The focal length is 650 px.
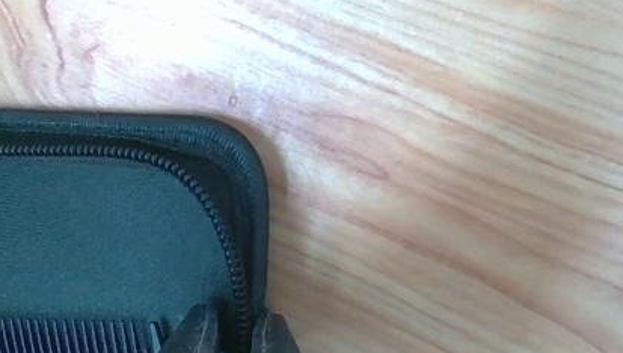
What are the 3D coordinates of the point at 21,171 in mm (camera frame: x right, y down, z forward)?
(-72, -1, 157)

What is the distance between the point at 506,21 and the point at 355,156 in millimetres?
38

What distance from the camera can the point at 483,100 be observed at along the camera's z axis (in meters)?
0.13

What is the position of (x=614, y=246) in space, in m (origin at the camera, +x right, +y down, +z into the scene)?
(0.057, 0.014, 0.125)

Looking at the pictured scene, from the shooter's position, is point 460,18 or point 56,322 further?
point 56,322

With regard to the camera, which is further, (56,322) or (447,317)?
(56,322)

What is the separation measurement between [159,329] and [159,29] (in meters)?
0.07

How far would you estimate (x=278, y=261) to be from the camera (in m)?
0.15

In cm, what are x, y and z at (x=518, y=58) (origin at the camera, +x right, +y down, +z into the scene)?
(3.8, -2.1, 12.4)

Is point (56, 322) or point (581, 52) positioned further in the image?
point (56, 322)

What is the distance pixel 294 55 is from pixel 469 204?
1.83 inches

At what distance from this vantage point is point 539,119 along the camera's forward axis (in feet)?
0.41

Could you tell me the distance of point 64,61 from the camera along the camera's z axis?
0.15m

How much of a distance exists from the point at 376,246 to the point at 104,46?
76mm

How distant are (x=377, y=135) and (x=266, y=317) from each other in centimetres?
4.4

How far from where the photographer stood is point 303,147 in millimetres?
139

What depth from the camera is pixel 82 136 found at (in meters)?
0.15

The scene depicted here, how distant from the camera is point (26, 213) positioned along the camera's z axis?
0.522 ft

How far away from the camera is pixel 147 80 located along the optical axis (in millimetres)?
146

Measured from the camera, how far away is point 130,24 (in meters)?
0.14
